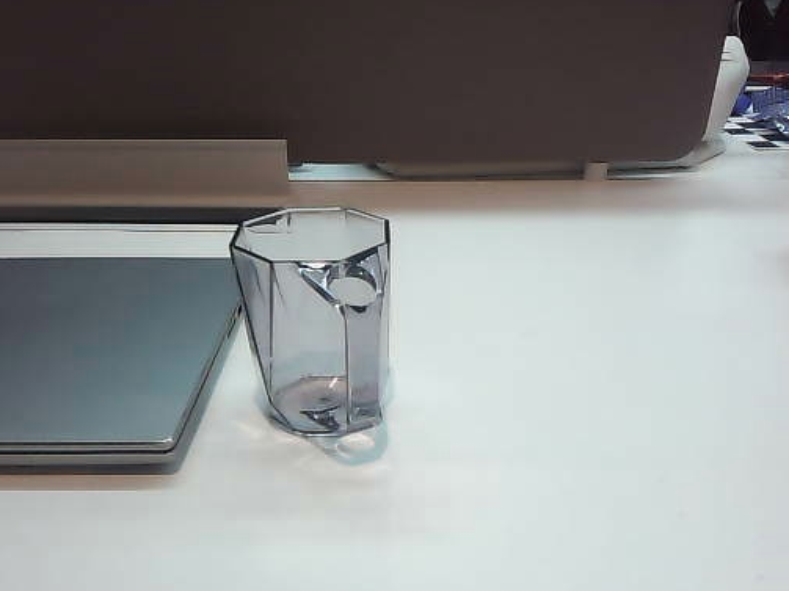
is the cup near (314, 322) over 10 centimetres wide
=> No
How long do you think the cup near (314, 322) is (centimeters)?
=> Approximately 12.2 centimetres
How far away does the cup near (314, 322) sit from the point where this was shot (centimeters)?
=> Approximately 32.9 centimetres
